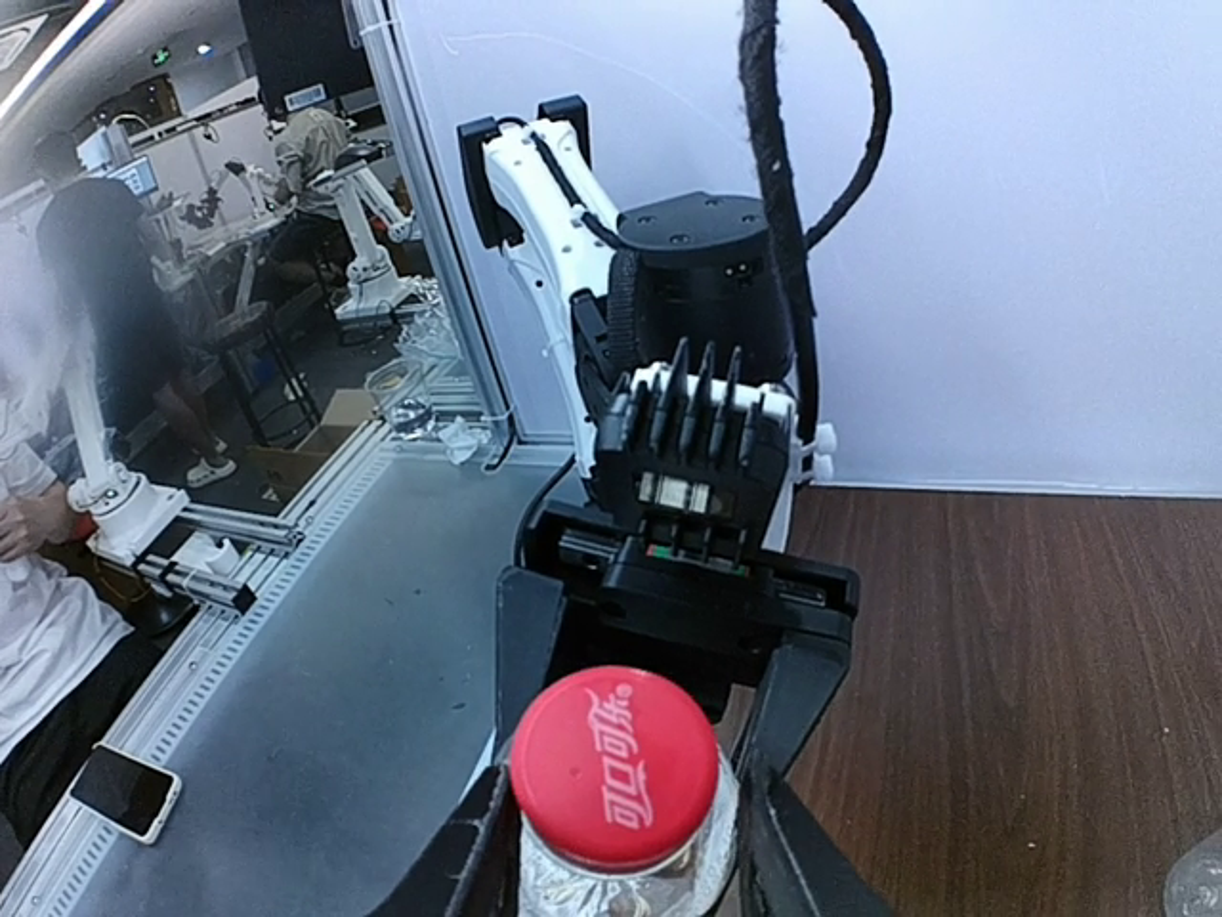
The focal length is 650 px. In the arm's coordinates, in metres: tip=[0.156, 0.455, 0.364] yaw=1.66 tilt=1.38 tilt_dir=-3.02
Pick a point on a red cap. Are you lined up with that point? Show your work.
Red cap: pixel (613, 763)
Spot straight below the gripper: (631, 801)
Error right in the picture ~ 0.001 m
Error up in the picture ~ -0.003 m
Picture right, in the arm's axes = (cos(yaw), sin(yaw)) = (cos(1.66), sin(1.66)) = (-0.089, 0.996)
Picture up, in the arm's axes = (-sin(yaw), cos(yaw)) = (-0.996, -0.089)
Move = error right * picture right + error up * picture up = 0.001 * (-0.089, 0.996) + (-0.003) * (-0.996, -0.089) = (0.003, 0.001) m
Target = tip + move = (0.156, 0.455) + (0.003, 0.001) = (0.159, 0.456) m
Length of the move = sqrt(0.003**2 + 0.001**2) = 0.003 m
Lined up (within 0.02 m)? 0.003 < 0.02, so yes
